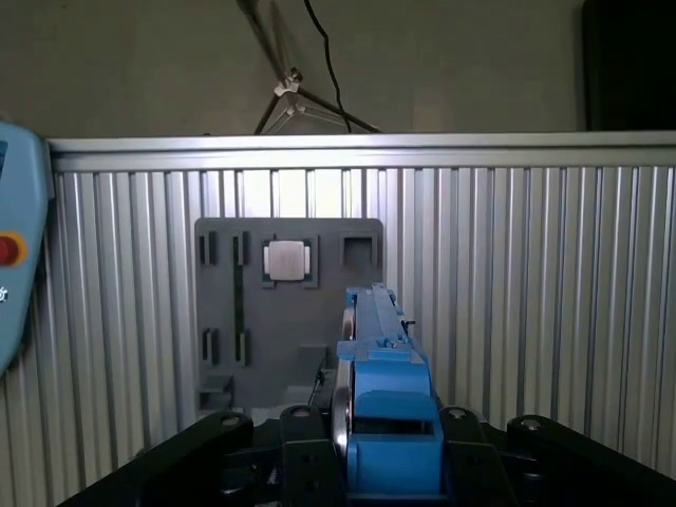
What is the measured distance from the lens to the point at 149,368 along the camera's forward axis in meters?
0.47

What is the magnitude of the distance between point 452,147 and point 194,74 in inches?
40.79

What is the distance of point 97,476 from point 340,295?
0.36 metres

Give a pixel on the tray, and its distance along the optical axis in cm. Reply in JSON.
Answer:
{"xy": [228, 316], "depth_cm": 46.2}

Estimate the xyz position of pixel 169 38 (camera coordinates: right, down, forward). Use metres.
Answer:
(-0.496, -0.654, 1.225)

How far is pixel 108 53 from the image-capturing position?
1.23 metres

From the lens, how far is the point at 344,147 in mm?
456

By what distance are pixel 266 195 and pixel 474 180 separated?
22.9cm

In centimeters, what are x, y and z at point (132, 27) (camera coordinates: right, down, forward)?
(-60.7, -68.7, 122.6)

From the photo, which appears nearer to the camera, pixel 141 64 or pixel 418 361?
pixel 418 361

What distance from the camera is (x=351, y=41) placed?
121.2 centimetres

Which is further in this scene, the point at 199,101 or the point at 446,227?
the point at 199,101

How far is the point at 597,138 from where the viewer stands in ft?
1.49

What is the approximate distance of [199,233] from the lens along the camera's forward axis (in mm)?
434

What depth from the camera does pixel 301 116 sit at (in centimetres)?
117.6

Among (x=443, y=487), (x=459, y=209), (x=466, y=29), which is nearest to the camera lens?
(x=443, y=487)

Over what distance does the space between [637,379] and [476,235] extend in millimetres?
251

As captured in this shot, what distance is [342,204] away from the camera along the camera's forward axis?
1.510 feet

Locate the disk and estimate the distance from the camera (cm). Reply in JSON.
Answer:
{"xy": [340, 407], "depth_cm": 11.8}
